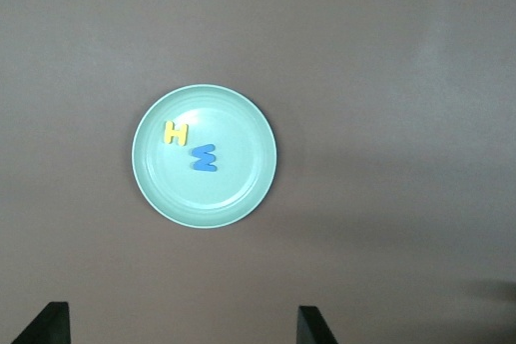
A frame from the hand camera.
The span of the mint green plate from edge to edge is 7.9 in.
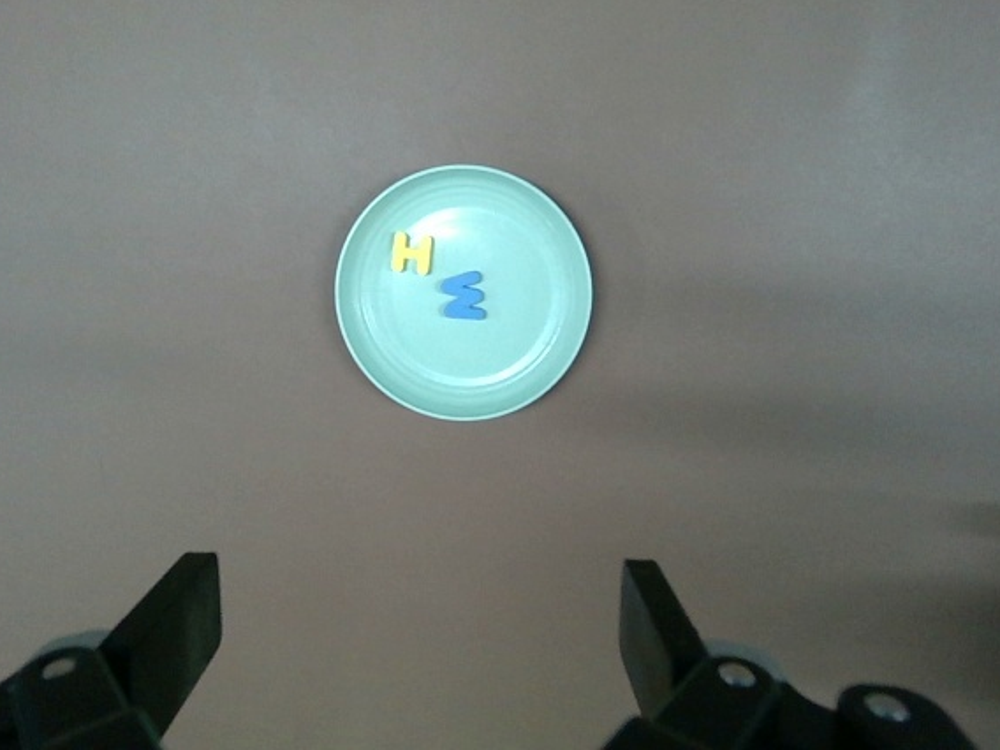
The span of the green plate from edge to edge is 7.9 in.
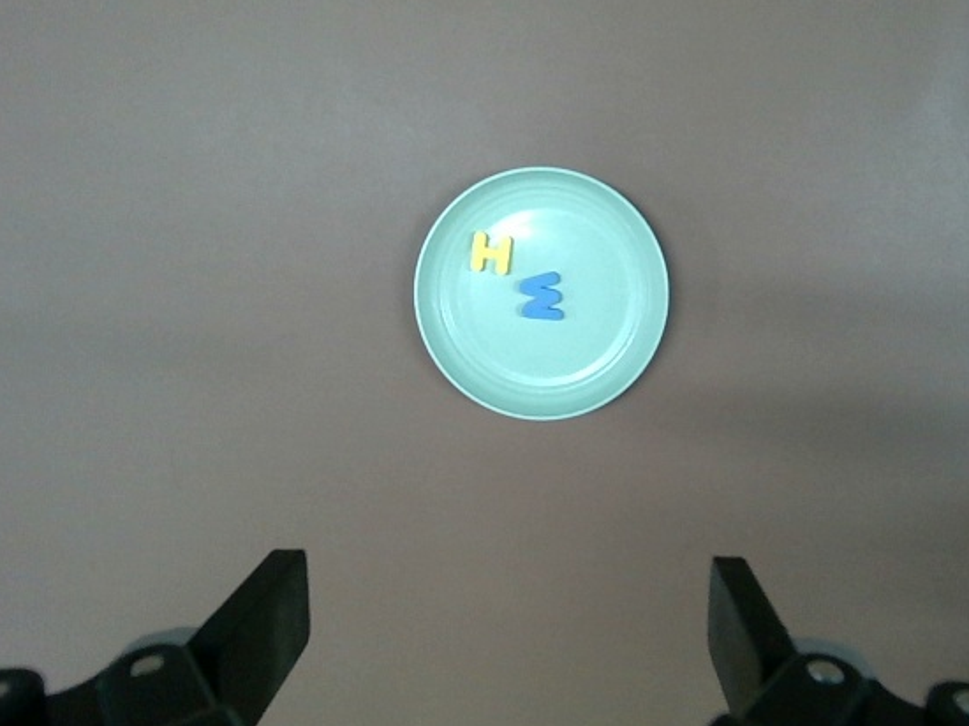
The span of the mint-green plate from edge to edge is 7.9 in.
